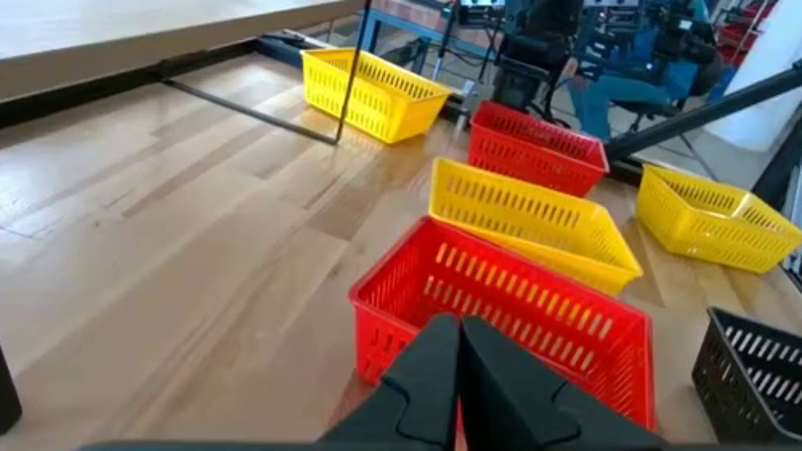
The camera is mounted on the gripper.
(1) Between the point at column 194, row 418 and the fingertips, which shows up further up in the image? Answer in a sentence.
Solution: In the image, the fingertips appear further up.
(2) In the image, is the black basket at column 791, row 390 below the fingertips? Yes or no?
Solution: Yes.
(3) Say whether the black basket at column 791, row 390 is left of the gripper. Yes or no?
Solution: no
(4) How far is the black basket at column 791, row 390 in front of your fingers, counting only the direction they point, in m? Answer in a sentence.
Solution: The forward offset of the black basket at column 791, row 390 from the gripper's fingertips along the tool axis is 0.213 metres.
